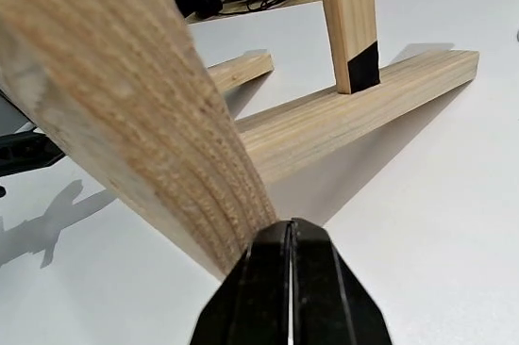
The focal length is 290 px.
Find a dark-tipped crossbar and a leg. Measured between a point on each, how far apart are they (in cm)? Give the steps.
Dark-tipped crossbar: at (348, 23), depth ~ 14.5 cm
Leg: at (356, 116), depth ~ 15.6 cm
Offset across the image ~ 4.4 cm
Depth offset = 15.6 - 14.5 = 1.1 cm
Total distance = sqrt(offset across the image**2 + depth offset**2) = sqrt(4.4**2 + 1.1**2) = 4.5 cm
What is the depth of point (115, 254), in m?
0.24
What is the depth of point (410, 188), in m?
0.17
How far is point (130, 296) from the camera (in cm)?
20.6
